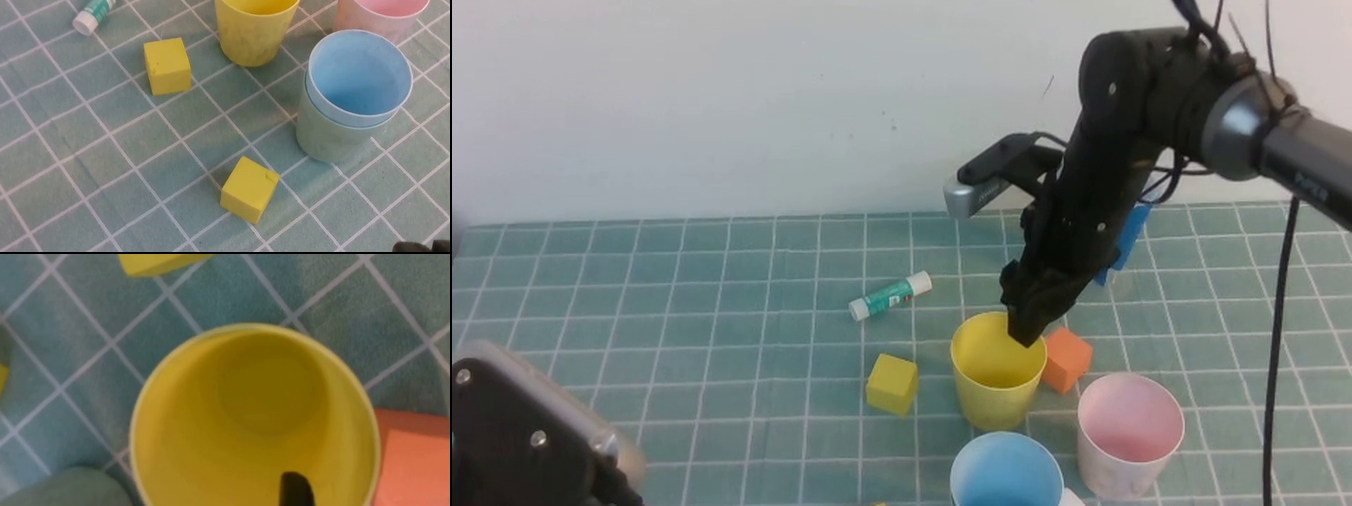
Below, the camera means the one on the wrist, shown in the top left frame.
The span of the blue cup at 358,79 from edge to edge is 7.7 centimetres.
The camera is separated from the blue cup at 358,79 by 39.4 centimetres.
